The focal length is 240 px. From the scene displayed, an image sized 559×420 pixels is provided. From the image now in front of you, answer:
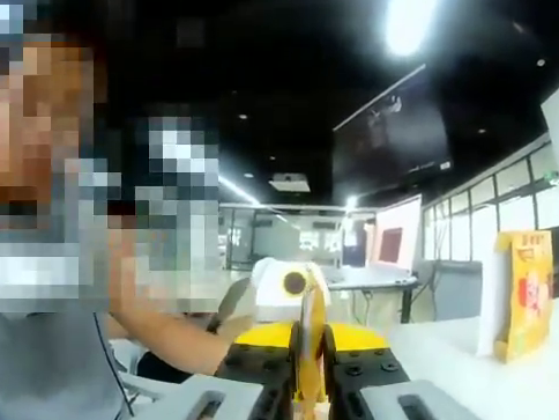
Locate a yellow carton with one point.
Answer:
[527,293]

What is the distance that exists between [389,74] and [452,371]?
2.414 metres

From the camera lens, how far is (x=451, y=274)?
10.801ft

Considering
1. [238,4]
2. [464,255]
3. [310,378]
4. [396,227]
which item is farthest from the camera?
[464,255]

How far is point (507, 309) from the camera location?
25.4 centimetres

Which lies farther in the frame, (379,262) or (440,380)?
(379,262)

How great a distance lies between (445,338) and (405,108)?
0.662 metres

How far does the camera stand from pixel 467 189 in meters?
3.614

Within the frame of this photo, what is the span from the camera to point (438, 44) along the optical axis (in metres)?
1.417

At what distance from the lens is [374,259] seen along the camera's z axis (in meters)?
0.859

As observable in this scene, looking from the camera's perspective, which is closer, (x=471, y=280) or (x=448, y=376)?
(x=448, y=376)

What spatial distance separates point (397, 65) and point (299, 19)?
100.5 centimetres

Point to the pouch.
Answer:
[310,353]

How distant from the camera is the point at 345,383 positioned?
60mm

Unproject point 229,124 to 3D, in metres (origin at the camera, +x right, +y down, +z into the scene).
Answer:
(-0.673, -1.093, 2.972)

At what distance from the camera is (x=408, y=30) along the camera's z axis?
123.5 cm

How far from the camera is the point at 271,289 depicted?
0.230 m

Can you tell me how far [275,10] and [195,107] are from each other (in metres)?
1.553

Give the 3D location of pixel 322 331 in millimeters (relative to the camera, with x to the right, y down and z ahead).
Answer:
(18, 56, 101)
